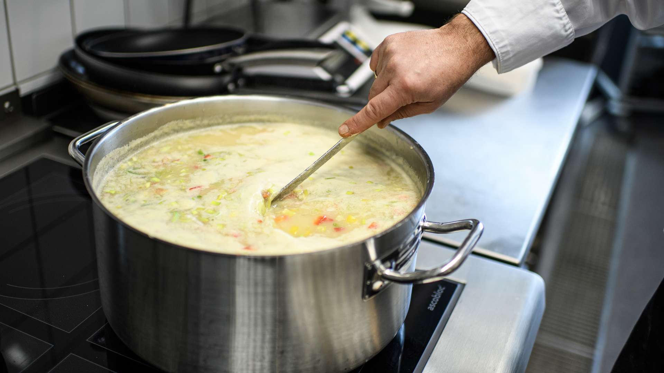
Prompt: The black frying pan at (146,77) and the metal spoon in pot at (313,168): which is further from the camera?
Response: The black frying pan is further.

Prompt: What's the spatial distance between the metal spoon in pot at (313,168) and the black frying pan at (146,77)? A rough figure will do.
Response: Looks like 38 cm.

